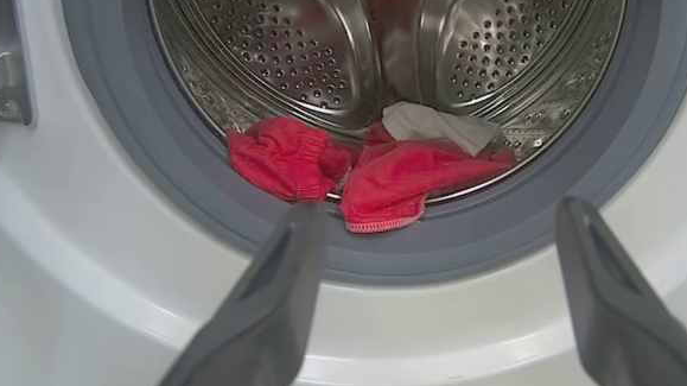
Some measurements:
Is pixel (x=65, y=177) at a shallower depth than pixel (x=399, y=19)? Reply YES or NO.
YES

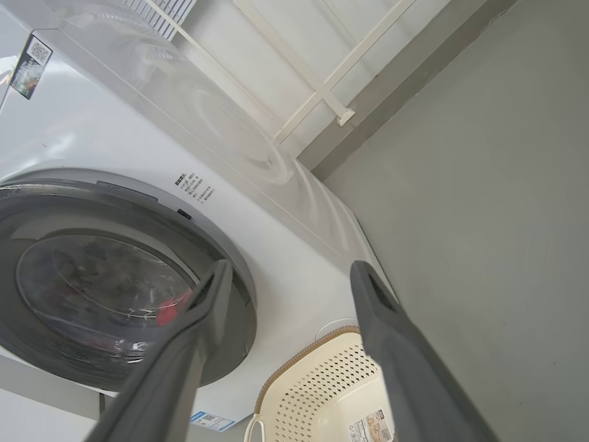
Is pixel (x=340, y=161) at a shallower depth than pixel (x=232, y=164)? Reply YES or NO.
NO

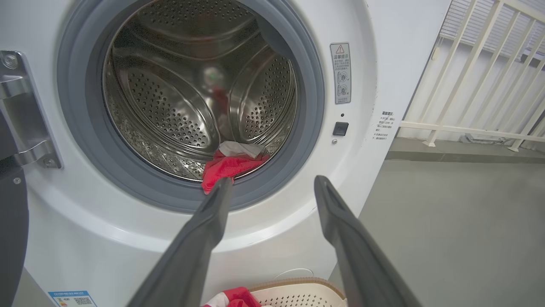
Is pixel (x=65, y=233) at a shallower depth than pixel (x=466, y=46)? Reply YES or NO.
YES

